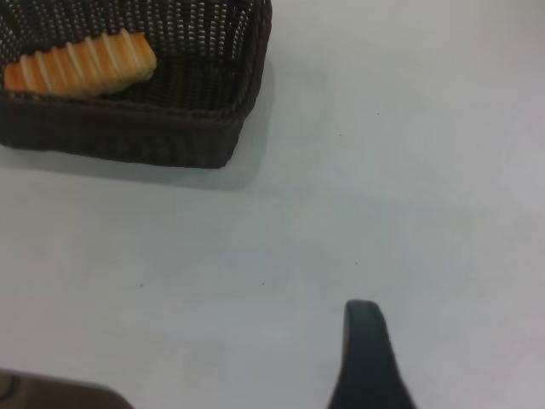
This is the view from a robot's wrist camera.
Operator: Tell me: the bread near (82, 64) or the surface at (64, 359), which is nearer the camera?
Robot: The surface at (64, 359)
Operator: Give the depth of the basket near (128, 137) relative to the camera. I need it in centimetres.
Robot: 47.3 centimetres
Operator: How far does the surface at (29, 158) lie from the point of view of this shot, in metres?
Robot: 0.530 metres
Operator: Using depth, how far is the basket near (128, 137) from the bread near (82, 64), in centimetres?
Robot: 11.1 centimetres
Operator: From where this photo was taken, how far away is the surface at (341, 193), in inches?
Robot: 20.5 inches
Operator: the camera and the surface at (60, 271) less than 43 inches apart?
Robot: Yes
